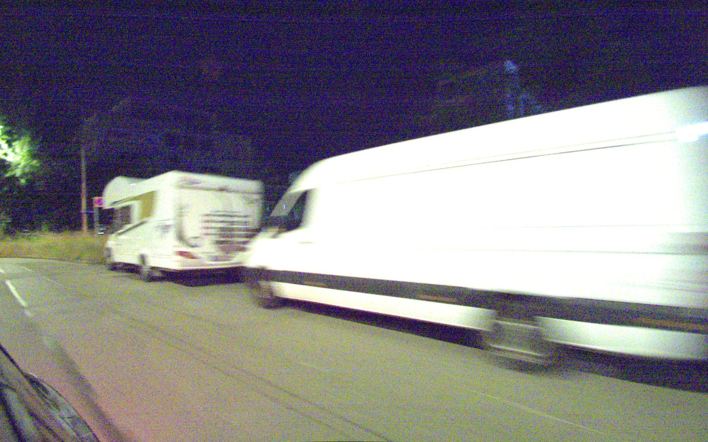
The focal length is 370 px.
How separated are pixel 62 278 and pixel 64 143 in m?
26.6

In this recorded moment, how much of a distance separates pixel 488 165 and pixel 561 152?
0.71 m

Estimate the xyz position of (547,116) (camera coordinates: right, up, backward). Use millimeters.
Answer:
(2020, 1022, -3745)

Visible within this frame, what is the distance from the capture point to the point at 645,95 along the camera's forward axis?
3.25 meters

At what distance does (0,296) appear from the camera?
25.1 feet

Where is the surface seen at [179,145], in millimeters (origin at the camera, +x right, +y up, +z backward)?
(-24193, 10368, -52714)

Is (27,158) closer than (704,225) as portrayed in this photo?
No

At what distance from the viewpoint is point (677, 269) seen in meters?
2.90

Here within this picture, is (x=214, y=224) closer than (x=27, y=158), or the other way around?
(x=214, y=224)

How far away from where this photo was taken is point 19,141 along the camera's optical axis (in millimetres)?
23916

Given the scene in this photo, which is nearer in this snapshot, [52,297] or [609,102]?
[609,102]

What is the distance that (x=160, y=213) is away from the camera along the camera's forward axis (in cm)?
918

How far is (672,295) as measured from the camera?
291cm

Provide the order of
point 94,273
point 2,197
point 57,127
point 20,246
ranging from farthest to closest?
point 57,127
point 2,197
point 20,246
point 94,273

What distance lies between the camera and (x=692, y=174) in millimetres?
2908

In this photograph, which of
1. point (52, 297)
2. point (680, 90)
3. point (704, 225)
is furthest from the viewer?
point (52, 297)

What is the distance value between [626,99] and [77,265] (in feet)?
54.6

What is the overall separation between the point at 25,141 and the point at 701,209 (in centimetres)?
3162

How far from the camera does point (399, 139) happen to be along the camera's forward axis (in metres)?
4.89

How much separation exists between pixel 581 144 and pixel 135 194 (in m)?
10.9

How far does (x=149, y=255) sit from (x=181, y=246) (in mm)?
1653

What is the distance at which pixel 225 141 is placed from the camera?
2284 inches

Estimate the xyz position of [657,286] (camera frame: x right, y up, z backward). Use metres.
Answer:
(2.49, -0.53, -2.96)
